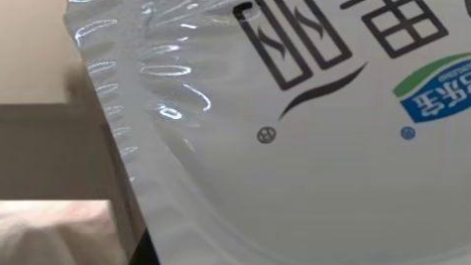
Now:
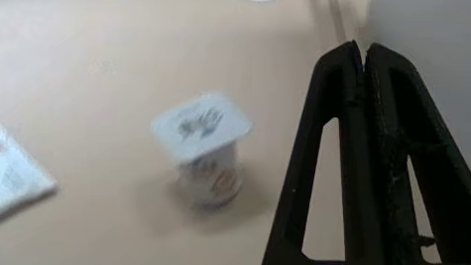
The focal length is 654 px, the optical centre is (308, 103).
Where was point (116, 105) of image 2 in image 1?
out of view
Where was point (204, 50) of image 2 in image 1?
out of view
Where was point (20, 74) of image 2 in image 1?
out of view
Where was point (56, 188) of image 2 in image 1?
out of view
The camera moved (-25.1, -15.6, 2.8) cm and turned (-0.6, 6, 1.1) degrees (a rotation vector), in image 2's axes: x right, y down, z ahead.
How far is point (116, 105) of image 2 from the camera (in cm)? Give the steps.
Same point in image 1: out of view, so can't triangulate
Depth ≈ 60.2 cm
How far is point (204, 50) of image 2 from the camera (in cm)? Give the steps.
Same point in image 1: out of view, so can't triangulate
Depth ≈ 68.0 cm
